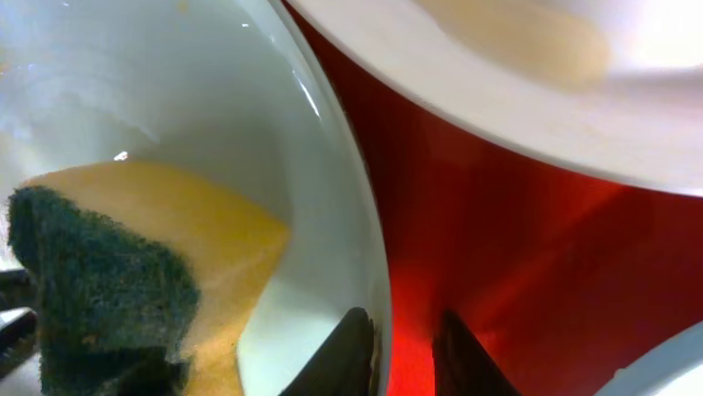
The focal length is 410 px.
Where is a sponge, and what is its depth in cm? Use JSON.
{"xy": [148, 250], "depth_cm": 7.7}
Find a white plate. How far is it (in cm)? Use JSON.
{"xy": [159, 66], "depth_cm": 10.2}
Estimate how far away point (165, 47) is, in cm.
10.0
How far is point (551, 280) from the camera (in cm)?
8.8
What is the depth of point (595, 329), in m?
0.09
